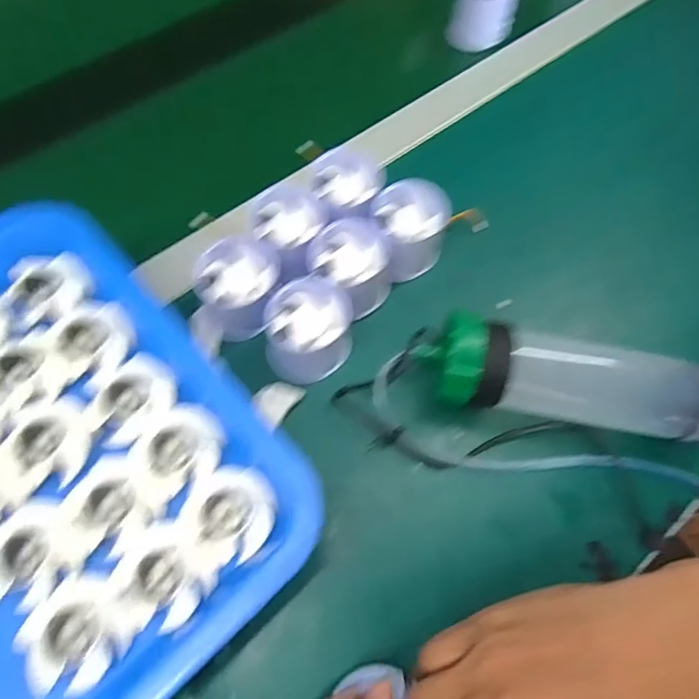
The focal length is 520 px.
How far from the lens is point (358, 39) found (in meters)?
0.57

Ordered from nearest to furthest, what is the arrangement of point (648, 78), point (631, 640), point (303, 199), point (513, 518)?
point (631, 640), point (513, 518), point (303, 199), point (648, 78)

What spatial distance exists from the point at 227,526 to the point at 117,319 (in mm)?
135

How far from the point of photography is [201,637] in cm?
23.7

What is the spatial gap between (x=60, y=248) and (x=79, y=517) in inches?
6.18

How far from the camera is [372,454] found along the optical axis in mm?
351

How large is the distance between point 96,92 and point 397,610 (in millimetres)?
588

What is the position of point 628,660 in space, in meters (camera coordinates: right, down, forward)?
(0.103, 0.115, 0.193)

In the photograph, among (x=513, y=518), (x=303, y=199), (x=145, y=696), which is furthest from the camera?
(x=303, y=199)

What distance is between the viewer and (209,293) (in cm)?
35.2

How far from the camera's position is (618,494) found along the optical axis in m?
0.35

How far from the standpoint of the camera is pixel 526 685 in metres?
0.19

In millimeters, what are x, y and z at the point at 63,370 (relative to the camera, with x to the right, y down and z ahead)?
(-158, 12, 289)

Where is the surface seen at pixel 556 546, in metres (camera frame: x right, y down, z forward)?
(0.134, 0.127, 0.337)

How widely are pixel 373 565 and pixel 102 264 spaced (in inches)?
9.79

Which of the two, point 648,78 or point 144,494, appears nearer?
point 144,494

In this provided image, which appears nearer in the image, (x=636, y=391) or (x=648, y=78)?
(x=636, y=391)

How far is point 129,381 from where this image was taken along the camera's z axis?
28.4cm

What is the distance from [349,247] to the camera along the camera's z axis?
0.37 m

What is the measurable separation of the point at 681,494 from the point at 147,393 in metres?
0.35

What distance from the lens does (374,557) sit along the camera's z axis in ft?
1.10

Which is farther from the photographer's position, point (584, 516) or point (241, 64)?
point (241, 64)

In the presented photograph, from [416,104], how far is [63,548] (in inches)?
17.87
